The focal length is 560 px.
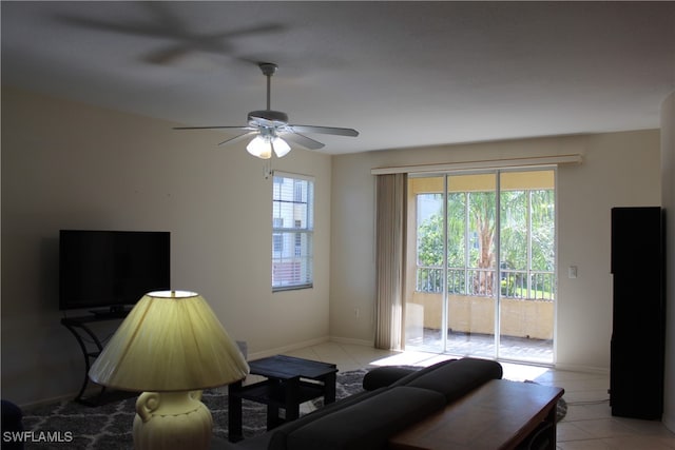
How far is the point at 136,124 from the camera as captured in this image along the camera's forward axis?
5.17 m

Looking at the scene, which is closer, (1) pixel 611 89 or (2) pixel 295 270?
(1) pixel 611 89

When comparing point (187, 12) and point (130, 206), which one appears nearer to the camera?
point (187, 12)

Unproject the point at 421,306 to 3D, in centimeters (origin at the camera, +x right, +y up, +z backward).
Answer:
(104, -100, -693)

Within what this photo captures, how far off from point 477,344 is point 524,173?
2.05 metres

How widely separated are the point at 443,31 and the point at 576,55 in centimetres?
95

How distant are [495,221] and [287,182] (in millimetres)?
2513

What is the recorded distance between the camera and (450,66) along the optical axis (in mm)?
3633

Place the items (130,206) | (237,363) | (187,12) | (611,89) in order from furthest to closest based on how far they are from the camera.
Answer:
1. (130,206)
2. (611,89)
3. (187,12)
4. (237,363)

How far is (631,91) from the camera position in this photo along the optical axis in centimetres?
420

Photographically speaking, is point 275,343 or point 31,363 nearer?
point 31,363

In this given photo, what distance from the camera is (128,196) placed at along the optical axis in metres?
5.07

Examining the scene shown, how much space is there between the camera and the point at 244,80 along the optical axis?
4008mm

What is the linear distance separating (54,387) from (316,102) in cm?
314

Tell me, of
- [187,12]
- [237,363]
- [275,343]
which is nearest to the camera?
[237,363]

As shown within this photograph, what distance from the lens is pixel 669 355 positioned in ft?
13.9

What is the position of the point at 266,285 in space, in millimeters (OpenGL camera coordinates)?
(-831, -702, -6551)

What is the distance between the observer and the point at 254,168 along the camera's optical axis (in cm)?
637

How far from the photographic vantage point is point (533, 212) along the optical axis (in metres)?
6.21

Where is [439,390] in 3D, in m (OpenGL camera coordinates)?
(0.41, -0.67, -2.26)

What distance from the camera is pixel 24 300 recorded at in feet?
14.3

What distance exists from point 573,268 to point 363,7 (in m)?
4.29

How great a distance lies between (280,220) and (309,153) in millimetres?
998
